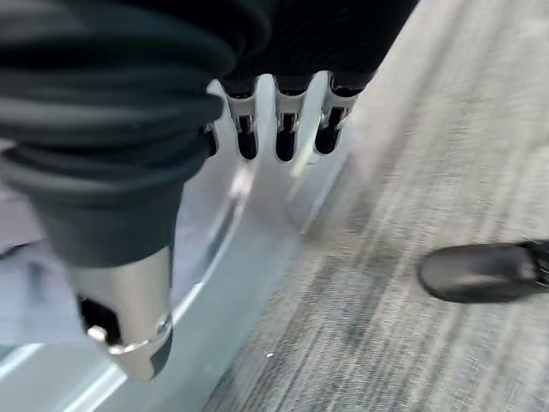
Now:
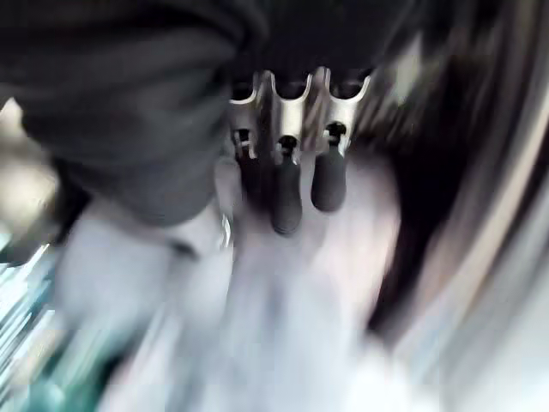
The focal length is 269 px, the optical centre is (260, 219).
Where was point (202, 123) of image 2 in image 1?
on the gripper
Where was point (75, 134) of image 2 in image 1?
on the gripper
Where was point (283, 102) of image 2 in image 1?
on the gripper
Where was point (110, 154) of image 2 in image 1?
on the gripper
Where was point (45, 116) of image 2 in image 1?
on the gripper
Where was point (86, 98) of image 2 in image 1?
on the gripper
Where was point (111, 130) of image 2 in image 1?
on the gripper
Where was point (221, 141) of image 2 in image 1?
on the gripper
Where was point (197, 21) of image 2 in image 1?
on the gripper
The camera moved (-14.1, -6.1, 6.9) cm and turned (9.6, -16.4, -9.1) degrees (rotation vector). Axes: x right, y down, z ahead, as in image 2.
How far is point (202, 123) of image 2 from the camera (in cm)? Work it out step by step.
Match in image 1: it moves with the camera, so can't triangulate
Depth: about 6.3 cm
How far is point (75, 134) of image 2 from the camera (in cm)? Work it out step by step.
Match in image 1: it moves with the camera, so can't triangulate
Depth: about 5.7 cm
